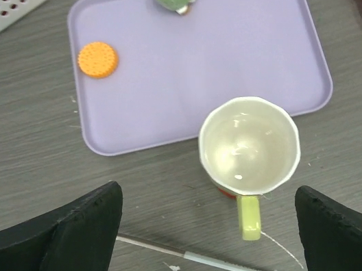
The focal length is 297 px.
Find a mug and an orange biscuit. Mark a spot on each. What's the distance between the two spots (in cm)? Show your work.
Mug: pixel (249, 142), depth ≈ 33.7 cm
Orange biscuit: pixel (97, 59), depth ≈ 37.0 cm
Offset across the image ≈ 21.4 cm
Depth offset = 37.0 − 33.7 = 3.3 cm
Straight-line distance = √(offset across the image² + depth offset²) = √(21.4² + 3.3²) = 21.7 cm
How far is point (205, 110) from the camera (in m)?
0.37
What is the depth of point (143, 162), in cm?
35.8
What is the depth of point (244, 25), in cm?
38.5
